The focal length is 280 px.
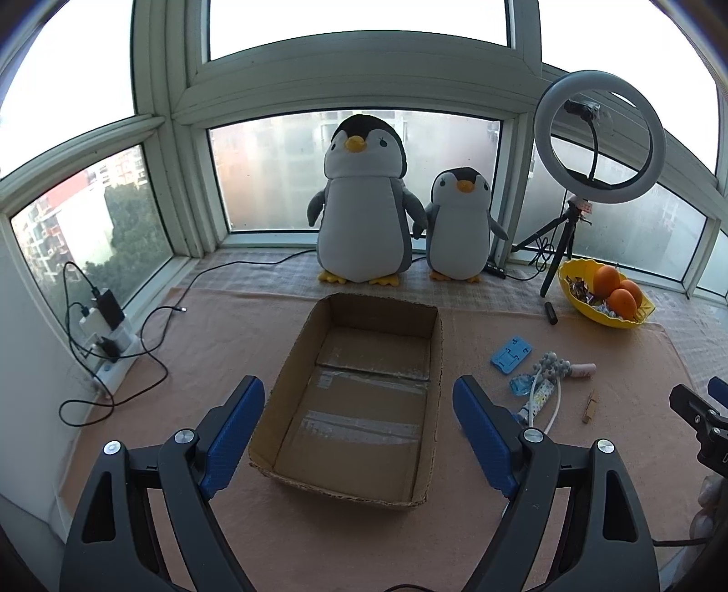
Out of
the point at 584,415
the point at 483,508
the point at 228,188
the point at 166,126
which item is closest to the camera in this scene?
the point at 483,508

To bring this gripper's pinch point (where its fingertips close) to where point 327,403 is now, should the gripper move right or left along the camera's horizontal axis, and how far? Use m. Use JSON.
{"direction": "left", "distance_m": 0.038}

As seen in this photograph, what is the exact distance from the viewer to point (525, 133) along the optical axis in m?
0.370

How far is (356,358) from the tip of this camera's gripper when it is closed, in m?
0.260

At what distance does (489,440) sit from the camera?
7.6 cm

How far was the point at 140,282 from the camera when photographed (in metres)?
0.497

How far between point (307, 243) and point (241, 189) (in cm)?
21.7

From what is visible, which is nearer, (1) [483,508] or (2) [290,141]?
(1) [483,508]

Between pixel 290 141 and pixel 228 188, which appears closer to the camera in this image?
pixel 290 141

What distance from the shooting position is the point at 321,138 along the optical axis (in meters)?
0.501

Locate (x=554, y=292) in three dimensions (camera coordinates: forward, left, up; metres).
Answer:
(0.499, -0.424, 0.025)

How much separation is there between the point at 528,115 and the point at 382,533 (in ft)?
2.098

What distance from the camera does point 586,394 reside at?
310mm

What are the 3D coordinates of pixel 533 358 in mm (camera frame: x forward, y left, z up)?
(375, -276, -85)

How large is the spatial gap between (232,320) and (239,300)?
0.054 meters

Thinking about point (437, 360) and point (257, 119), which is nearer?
point (437, 360)

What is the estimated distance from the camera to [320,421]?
0.316 meters

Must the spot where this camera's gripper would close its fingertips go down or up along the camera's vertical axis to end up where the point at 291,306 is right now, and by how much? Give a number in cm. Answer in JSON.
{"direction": "up", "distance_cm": 3.1}

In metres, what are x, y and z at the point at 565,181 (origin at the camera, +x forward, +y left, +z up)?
(0.365, -0.371, 0.219)

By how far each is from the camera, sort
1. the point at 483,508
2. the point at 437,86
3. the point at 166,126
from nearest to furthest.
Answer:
the point at 483,508 < the point at 437,86 < the point at 166,126

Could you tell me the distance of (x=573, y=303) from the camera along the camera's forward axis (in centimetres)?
42.3

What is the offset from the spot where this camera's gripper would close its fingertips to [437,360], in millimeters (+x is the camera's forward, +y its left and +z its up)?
(192, -96, -33)

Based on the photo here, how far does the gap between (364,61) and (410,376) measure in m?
0.499

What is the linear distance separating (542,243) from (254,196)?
25.83 inches

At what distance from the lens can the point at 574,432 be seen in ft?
0.887

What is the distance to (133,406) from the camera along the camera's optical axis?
1.026 ft

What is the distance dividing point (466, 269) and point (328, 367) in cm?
31.6
